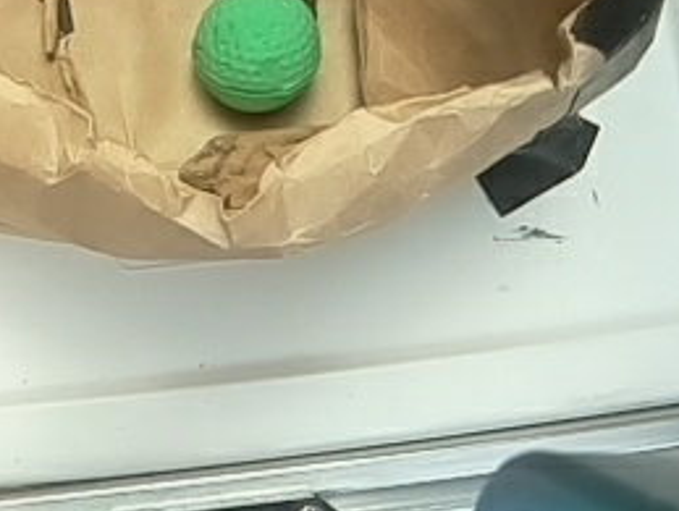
### Range to the white tray at (184, 323)? Give it in cm.
29.3 cm

### What's the camera depth reading for the green ball at (255, 48)? Give it in cm.
26.7 cm

### depth check: the spot at (232, 216) vs the spot at (213, 449), which is farther
the spot at (213, 449)

### Tell me which of the spot at (179, 501) and the spot at (342, 224) sits nearer to the lens.
the spot at (342, 224)

### How far back from the lens is the spot at (507, 174)? Give it in cm.
31.0 cm

### Length of the straight line joining the green ball at (255, 48) and the white tray at (184, 323)? Give it in cm.
9.5 cm

### How far does the spot at (179, 501) sit from the spot at (232, 216)? Give it in cm.
15.2 cm

